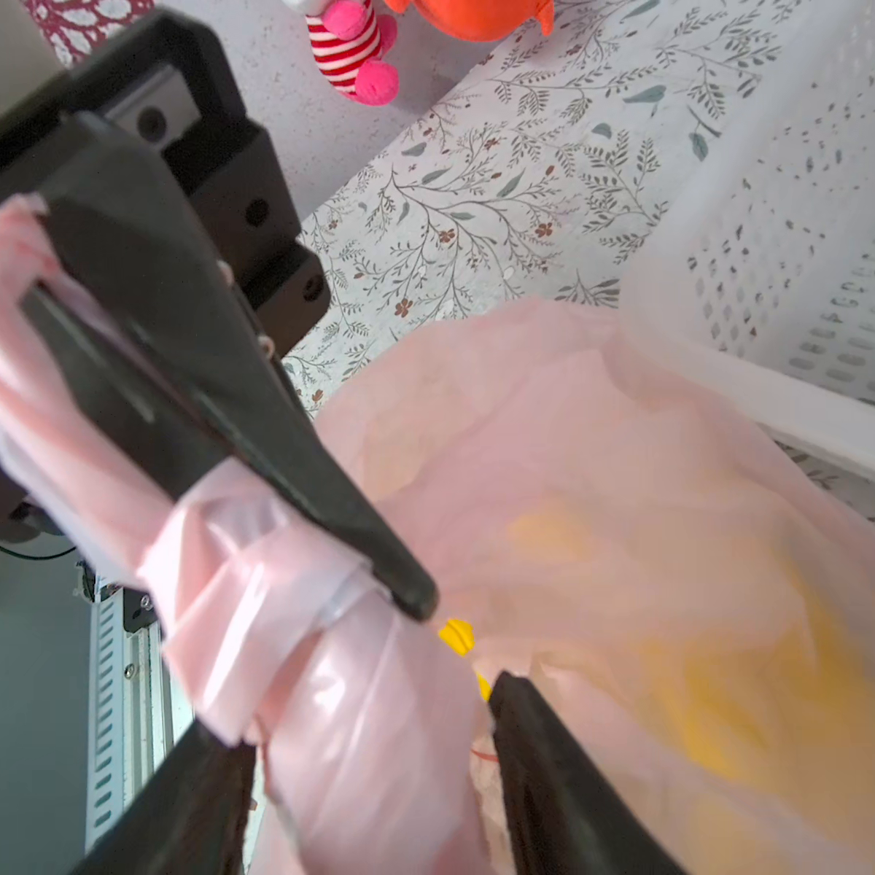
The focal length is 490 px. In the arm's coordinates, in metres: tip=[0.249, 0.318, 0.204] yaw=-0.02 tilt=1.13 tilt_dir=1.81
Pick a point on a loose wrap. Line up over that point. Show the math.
Loose wrap: at (242, 560)
Going straight down, the gripper lands at: (379, 707)
Error right in the image ≈ 0.009 m (as if seen from straight overhead; perspective puts the point's pixel left of the landing spot)
Error up in the image ≈ 0.010 m
Image right, in the arm's axes = (cos(yaw), sin(yaw)) = (cos(-0.02), sin(-0.02)) = (1.000, -0.020)
Image up, in the arm's axes = (-sin(yaw), cos(yaw)) = (0.020, 1.000)
Move = error right × image right + error up × image up = 0.009 × (1.000, -0.020) + 0.010 × (0.020, 1.000) = (0.009, 0.010) m
Target = tip + move = (0.249, 0.318) + (0.009, 0.010) = (0.258, 0.328) m
Length of the move = √(0.009² + 0.010²) = 0.013 m
Lined up before moving (within 0.02 m)? 0.013 < 0.02, so yes
